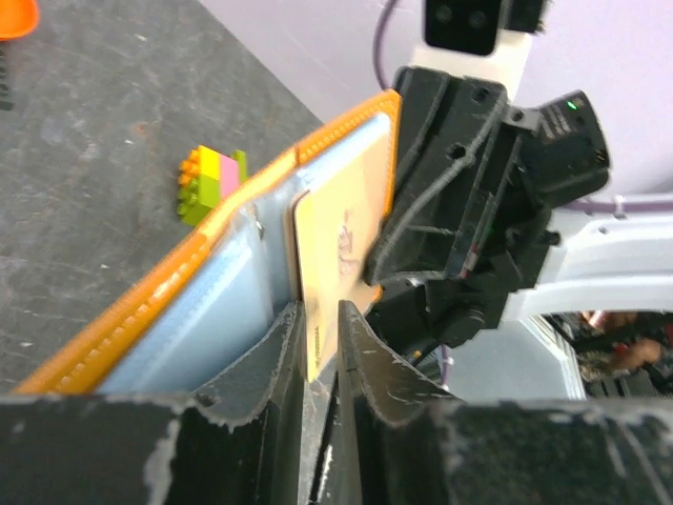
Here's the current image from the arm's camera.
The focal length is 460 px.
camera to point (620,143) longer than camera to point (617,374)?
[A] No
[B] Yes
A

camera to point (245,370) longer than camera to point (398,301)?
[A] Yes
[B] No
B

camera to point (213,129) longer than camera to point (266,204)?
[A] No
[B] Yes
B

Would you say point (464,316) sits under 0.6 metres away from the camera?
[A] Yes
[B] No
A

